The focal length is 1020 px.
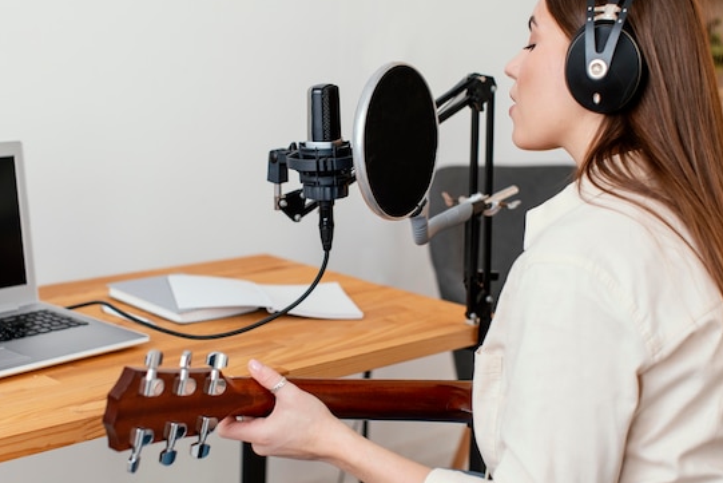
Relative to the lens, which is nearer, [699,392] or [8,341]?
[699,392]

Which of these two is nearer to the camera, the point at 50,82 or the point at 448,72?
the point at 50,82

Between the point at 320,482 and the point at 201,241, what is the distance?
2.32 feet

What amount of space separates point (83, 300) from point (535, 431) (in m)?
1.01

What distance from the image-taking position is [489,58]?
267 cm

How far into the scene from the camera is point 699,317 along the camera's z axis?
93 cm

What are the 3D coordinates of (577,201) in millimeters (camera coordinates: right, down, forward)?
(217, -40, 1023)

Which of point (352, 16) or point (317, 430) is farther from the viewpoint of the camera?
point (352, 16)

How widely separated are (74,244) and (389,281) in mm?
872

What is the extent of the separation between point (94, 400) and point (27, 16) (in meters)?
0.89

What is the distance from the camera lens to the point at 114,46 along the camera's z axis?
6.40 ft

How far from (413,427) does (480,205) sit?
1.29 metres

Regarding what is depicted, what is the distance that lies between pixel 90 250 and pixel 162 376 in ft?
3.77

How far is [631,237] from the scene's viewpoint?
934mm

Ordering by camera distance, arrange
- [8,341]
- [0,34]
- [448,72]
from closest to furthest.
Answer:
[8,341]
[0,34]
[448,72]

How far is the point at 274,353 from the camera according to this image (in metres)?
1.42

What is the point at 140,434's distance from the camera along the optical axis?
0.89 metres

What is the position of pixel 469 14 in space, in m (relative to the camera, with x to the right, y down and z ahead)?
(0.28, -0.58, 2.60)

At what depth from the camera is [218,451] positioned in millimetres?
2279

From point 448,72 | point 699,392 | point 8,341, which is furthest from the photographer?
point 448,72

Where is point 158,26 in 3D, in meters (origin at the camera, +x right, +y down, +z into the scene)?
(-0.40, -0.42, 2.01)

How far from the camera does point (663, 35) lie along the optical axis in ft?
3.29

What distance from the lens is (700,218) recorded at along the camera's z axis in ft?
3.19
